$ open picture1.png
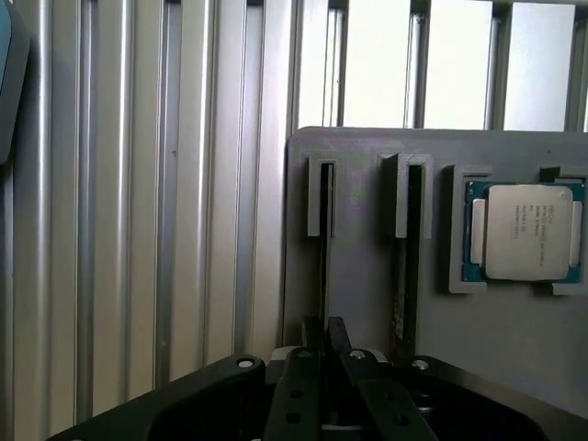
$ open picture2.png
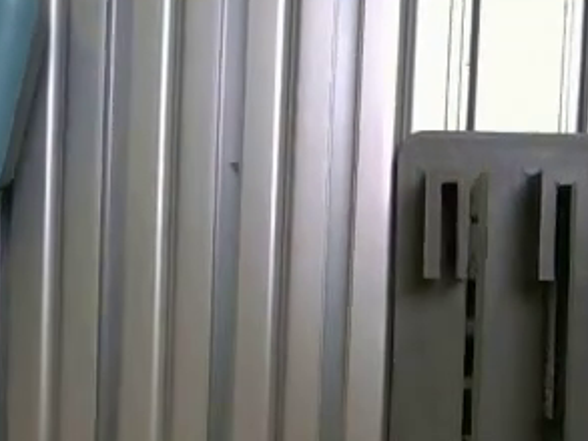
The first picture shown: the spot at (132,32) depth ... 177 mm.
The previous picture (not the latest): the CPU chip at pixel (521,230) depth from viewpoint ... 156 mm.
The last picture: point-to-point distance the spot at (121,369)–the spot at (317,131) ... 109 mm.
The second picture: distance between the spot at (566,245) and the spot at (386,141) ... 74 mm.
